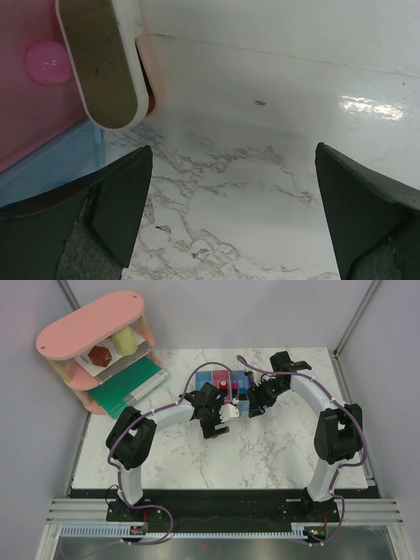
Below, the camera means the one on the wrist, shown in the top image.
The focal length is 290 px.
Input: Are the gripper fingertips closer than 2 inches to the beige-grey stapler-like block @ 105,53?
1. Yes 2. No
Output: 2. No
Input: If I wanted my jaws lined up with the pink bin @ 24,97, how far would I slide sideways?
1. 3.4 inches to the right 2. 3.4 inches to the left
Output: 2. 3.4 inches to the left
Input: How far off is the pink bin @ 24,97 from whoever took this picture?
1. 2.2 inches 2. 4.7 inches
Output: 2. 4.7 inches
